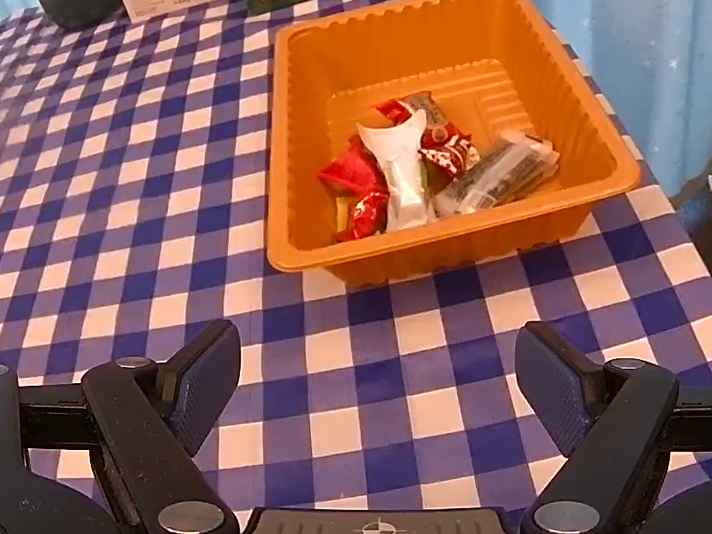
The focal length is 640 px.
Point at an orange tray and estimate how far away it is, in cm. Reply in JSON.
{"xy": [476, 44], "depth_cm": 55.2}
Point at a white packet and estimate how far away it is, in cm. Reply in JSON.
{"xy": [396, 145], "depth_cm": 44.1}
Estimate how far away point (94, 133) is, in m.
0.602
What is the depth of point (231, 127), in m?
0.563
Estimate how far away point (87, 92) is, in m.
0.665
